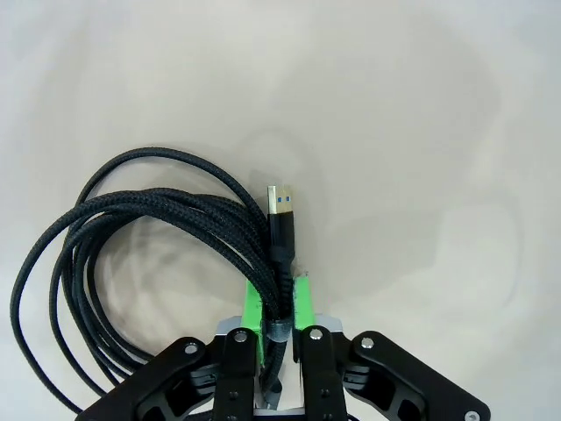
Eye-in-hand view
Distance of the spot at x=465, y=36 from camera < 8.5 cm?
no
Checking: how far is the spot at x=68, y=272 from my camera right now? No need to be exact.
15 cm
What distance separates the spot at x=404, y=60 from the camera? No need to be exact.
13 cm
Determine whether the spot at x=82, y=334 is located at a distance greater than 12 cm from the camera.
yes
